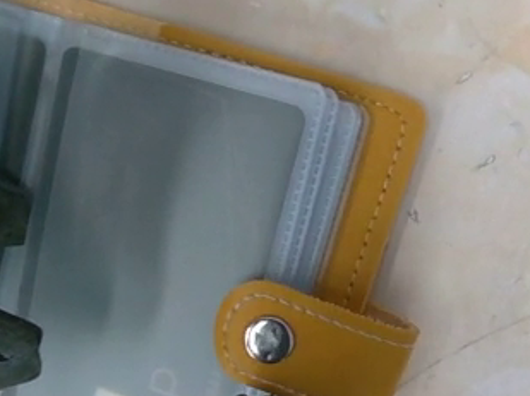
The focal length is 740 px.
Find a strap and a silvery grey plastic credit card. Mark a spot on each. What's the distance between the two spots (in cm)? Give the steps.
Strap: pixel (337, 374), depth ≈ 14.5 cm
Silvery grey plastic credit card: pixel (180, 151), depth ≈ 15.5 cm
Gap in the image plane ≈ 5.6 cm
Depth gap = 15.5 − 14.5 = 1.0 cm
Total distance = √(gap in the image plane² + depth gap²) = √(5.6² + 1.0²) = 5.7 cm
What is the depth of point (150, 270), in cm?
16.1
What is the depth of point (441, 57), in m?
0.149
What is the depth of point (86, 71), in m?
0.156
